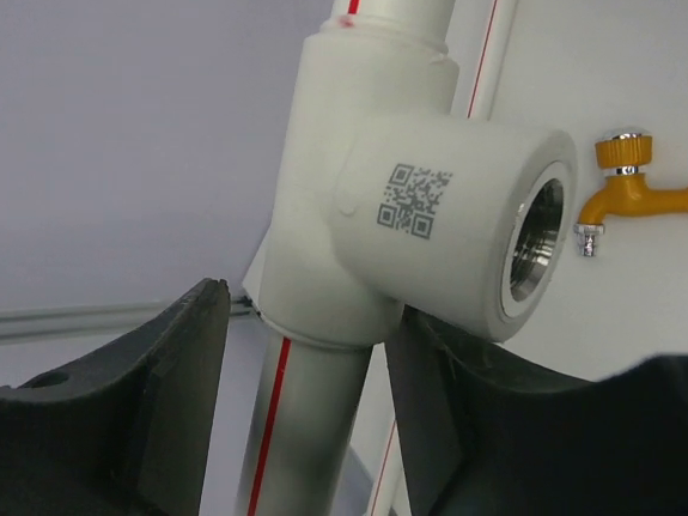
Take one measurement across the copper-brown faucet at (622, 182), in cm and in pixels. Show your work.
Real span ≈ 6.7 cm
Opposite edges: (604, 139), (636, 216)
Apparent span = √((636 − 604)² + (216 − 139)²) = 83 px
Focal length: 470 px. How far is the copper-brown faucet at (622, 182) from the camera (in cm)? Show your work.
Depth = focal length × real span ÷ apparent span = 470 × 6.7 ÷ 83 = 37.9 cm
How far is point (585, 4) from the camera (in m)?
0.419
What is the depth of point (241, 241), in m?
0.729
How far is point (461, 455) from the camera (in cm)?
7.9
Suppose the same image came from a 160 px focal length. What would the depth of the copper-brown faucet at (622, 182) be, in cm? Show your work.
Depth = focal length × real span ÷ apparent span = 160 × 6.7 ÷ 83 = 12.9 cm
